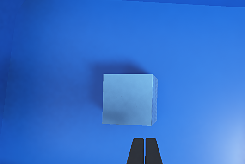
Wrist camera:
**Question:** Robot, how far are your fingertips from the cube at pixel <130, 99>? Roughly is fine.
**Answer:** It's 5 centimetres.

